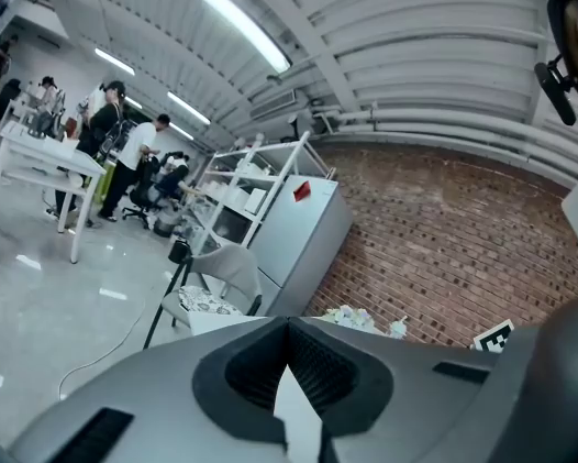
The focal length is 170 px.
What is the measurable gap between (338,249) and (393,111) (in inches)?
56.83

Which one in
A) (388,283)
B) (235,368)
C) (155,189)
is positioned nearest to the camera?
(235,368)

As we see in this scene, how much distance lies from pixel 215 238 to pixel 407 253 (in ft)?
6.387

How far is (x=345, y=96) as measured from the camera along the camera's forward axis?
5.285 feet

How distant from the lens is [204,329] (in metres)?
0.311

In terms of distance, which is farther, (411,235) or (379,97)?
(379,97)

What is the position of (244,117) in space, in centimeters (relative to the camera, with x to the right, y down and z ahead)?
(-98.6, -258.2, 325.6)

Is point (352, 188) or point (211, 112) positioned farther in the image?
point (211, 112)

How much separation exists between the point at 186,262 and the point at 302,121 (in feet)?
7.493

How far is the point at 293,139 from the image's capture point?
1664 mm

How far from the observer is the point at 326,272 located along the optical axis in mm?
1594

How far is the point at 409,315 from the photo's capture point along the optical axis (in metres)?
1.032

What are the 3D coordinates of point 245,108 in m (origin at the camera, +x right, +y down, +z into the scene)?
(-0.842, -2.439, 2.799)

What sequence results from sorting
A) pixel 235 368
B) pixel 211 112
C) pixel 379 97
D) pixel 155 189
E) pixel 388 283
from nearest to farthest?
1. pixel 235 368
2. pixel 388 283
3. pixel 379 97
4. pixel 155 189
5. pixel 211 112

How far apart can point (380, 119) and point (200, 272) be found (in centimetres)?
222.4

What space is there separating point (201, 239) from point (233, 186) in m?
0.845

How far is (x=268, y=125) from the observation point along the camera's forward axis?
8.768 ft

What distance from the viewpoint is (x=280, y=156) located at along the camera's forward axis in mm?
1937

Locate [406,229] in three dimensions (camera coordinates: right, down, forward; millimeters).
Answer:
(1019, -23, 1285)

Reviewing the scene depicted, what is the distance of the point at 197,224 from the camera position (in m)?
2.338

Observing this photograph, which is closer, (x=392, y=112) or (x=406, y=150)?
(x=392, y=112)

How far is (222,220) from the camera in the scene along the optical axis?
82.46 inches

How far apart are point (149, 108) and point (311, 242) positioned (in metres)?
6.310
